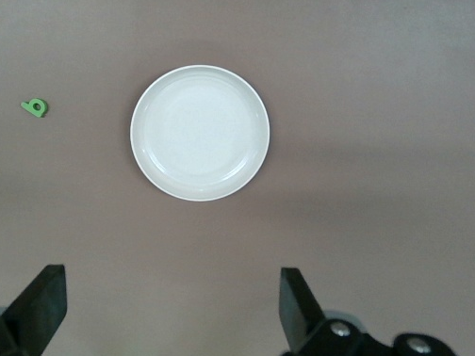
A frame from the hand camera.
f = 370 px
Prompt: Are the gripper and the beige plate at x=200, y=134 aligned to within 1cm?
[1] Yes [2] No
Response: 2

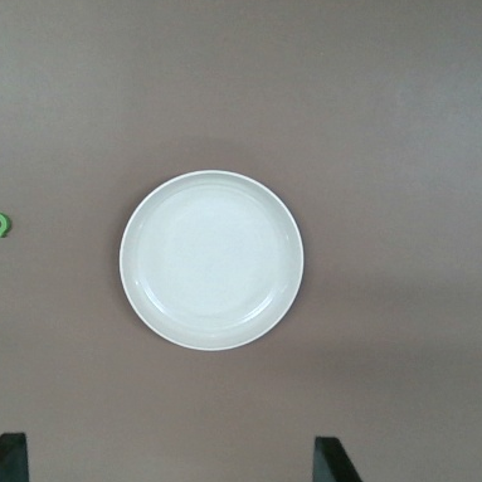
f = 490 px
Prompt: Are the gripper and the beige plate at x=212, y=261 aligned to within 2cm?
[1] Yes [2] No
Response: 2

